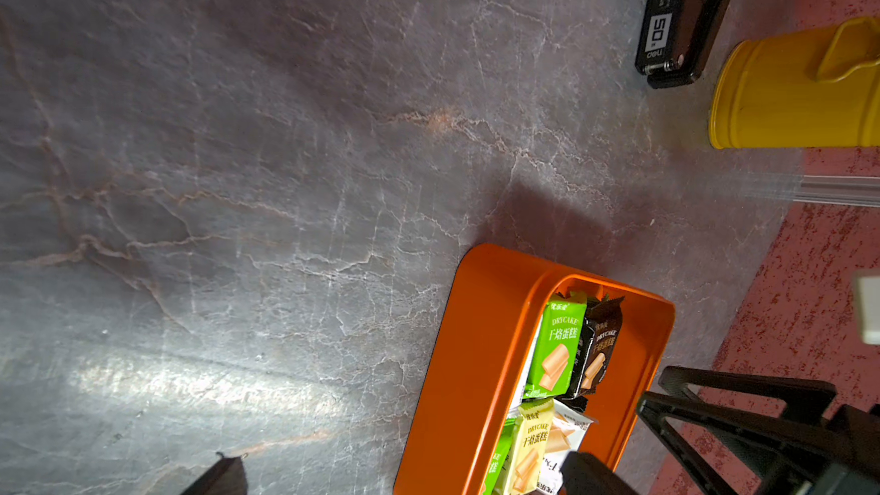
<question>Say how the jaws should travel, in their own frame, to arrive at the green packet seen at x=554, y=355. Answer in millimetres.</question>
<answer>Right: 103 millimetres / down: 61 millimetres / forward: 125 millimetres.</answer>
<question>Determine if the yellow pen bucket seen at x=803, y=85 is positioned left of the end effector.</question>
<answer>Nope.</answer>
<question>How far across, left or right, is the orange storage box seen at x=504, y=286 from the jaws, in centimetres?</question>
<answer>Right: 5.3 centimetres.</answer>
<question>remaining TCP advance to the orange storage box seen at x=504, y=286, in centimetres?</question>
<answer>Around 9.9 centimetres.</answer>
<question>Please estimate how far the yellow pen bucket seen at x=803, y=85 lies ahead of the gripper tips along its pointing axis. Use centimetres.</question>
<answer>Around 24.5 centimetres.</answer>
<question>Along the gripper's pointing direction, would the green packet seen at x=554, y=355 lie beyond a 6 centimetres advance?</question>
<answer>Yep.</answer>
